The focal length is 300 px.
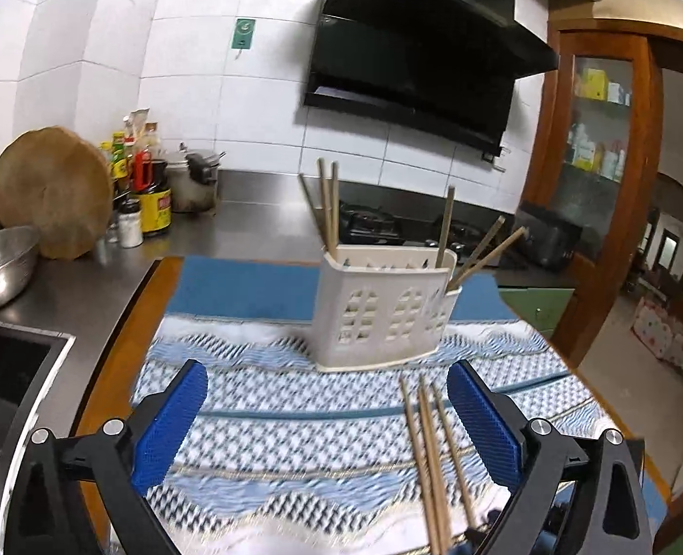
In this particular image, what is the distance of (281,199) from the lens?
1.09m

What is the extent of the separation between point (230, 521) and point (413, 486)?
172 millimetres

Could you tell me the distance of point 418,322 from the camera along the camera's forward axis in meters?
0.37

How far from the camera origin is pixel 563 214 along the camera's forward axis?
1.20 metres

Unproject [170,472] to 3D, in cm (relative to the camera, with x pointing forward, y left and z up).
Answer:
(19.8, 15.1, -17.6)

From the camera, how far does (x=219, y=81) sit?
0.84m

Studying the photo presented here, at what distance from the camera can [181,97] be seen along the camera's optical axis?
2.723ft

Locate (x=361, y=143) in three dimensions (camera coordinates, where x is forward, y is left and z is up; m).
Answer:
(1.089, -0.081, 0.519)

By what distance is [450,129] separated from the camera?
1.08m

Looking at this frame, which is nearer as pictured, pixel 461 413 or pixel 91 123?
pixel 461 413

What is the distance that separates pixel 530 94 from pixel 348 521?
1.77 metres

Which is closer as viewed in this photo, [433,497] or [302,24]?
[433,497]

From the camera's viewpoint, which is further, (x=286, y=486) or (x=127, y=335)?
(x=127, y=335)

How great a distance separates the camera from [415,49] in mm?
865

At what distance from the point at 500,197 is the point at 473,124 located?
44.8 centimetres

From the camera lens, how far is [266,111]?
0.94 meters

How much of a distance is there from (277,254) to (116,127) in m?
0.70
